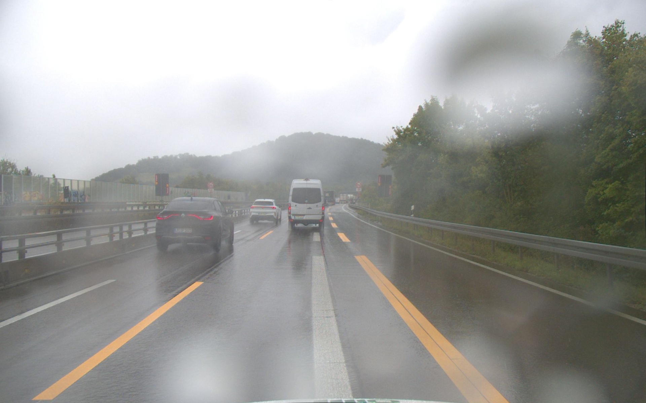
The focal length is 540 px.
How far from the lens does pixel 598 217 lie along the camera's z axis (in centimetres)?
1689

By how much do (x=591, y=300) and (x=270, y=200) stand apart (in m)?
27.3

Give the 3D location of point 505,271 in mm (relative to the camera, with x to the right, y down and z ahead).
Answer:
(3982, 1560, 12175)

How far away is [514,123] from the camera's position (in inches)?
843

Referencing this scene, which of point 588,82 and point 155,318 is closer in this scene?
point 155,318

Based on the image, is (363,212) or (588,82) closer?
(588,82)

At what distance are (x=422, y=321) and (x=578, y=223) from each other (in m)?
13.7

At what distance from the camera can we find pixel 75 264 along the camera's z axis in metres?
12.4

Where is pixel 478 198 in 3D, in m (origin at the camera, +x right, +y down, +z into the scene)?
(7.60, 0.04, 27.55)

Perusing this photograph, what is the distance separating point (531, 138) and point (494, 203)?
14.0ft

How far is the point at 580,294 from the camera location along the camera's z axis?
10133mm

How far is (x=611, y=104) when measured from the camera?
662 inches

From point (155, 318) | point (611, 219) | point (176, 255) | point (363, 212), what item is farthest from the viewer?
point (363, 212)

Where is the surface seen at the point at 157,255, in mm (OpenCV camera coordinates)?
(-4515, 1454, 14346)

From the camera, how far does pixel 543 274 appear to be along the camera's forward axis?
38.4 ft

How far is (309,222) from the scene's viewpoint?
93.6 feet

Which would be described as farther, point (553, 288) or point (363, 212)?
point (363, 212)

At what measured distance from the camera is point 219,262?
14800 millimetres

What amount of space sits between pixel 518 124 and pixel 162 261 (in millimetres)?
14528

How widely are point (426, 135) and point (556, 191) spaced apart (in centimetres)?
2573

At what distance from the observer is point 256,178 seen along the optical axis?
3457 centimetres

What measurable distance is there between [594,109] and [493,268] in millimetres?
7764

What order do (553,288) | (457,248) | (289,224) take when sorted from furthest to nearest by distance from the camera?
(289,224) > (457,248) > (553,288)
